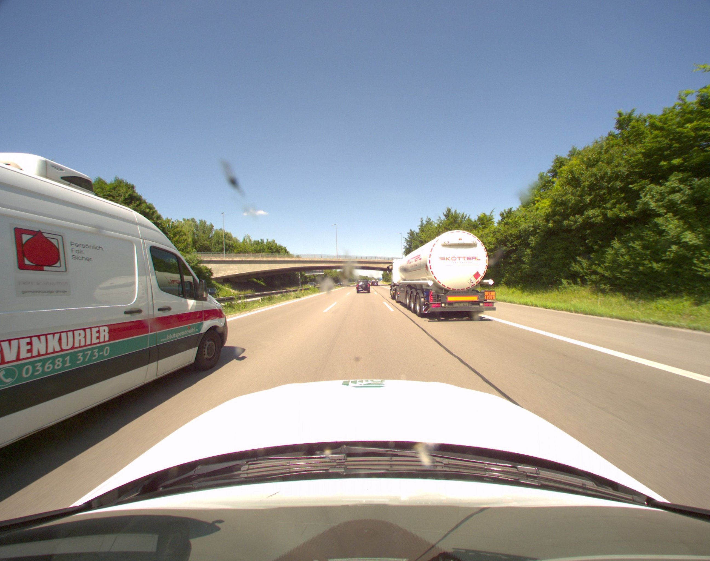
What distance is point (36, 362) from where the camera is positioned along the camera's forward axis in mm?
2268

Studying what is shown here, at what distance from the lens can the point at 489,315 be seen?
1039cm

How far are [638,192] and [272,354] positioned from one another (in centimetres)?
1990

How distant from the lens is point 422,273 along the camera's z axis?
11.0 m

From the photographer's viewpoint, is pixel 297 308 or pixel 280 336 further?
pixel 297 308

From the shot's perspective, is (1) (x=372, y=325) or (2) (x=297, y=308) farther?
(2) (x=297, y=308)

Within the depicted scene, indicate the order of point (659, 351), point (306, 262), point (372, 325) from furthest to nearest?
point (306, 262) > point (372, 325) > point (659, 351)

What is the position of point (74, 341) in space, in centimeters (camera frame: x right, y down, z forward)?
(-274, 60, 255)

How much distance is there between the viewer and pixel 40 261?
7.44 ft

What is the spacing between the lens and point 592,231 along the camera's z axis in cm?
1627

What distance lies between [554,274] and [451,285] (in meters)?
14.5

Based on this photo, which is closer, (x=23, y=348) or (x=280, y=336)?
(x=23, y=348)

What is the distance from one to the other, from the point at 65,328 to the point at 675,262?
61.6 feet

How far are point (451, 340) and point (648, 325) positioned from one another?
713 centimetres

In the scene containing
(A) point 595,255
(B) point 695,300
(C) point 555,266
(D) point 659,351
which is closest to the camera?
(D) point 659,351

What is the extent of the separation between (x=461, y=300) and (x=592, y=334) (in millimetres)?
3498

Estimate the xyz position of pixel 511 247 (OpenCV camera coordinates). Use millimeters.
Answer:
(15046, -3046, 26355)

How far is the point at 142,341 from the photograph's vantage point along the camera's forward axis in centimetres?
330

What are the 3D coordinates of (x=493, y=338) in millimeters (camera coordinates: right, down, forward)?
(3450, 1528, 6872)

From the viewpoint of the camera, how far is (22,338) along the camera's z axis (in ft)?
7.10

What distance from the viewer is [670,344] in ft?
20.1

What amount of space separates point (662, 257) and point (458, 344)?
12.8 m

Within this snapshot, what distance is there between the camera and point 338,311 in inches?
543
